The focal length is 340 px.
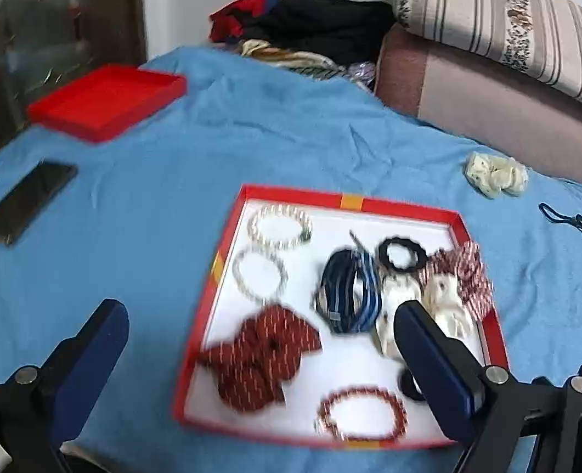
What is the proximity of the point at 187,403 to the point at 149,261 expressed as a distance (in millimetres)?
149

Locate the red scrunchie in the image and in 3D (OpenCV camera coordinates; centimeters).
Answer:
[260,356], at (-2.1, 8.8, 23.4)

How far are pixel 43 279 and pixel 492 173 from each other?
0.62 m

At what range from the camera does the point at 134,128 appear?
1.600ft

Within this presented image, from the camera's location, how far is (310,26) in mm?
713

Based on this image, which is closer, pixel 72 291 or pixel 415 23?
pixel 72 291

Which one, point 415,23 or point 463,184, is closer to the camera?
point 463,184

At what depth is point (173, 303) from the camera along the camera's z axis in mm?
286

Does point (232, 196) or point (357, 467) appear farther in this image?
point (232, 196)

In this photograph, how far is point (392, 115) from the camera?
660 millimetres

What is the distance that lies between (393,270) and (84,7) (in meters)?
1.10

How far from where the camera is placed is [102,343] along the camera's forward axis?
0.09 meters

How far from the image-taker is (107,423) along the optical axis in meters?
0.20

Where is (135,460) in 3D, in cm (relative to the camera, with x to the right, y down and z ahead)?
(-10.8, 16.8, 18.8)

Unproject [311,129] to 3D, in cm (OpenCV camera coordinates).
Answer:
(3.5, -17.4, 53.3)

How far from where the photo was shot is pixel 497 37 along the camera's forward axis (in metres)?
0.48

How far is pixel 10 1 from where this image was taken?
469 millimetres

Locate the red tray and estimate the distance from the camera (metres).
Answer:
[342, 200], 0.388 metres

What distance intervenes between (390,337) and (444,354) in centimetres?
19.0
